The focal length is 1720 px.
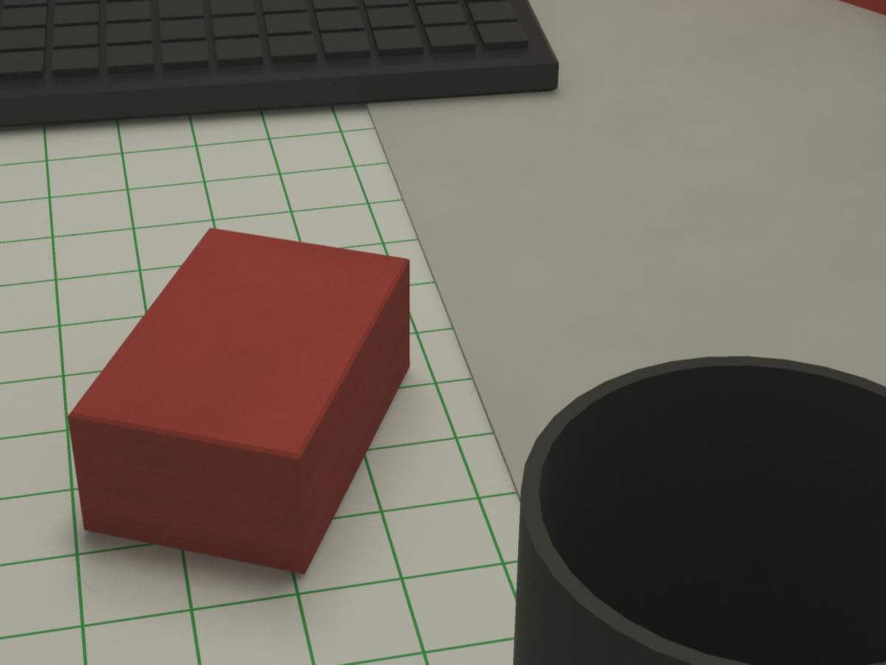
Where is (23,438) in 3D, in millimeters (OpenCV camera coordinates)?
(-111, 28, 457)

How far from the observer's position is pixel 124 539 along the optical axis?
1.393ft

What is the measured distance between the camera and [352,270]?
1.502 feet

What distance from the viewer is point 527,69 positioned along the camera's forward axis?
614 millimetres

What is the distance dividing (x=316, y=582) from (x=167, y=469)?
0.045m

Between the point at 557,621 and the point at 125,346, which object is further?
the point at 125,346

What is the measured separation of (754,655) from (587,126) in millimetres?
279

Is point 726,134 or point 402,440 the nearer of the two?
point 402,440

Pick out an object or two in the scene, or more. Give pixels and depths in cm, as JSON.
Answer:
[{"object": "box", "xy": [244, 399], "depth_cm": 41.1}]

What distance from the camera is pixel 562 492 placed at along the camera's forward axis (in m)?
0.313

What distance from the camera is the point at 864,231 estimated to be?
54.4 cm

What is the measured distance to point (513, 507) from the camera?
0.436 meters

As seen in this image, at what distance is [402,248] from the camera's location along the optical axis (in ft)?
1.762

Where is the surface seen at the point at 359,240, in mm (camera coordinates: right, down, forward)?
(-26, -29, 541)

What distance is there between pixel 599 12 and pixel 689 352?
0.231 m

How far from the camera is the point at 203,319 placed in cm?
43.8

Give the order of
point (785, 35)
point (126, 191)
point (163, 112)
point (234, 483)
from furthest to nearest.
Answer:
1. point (785, 35)
2. point (163, 112)
3. point (126, 191)
4. point (234, 483)
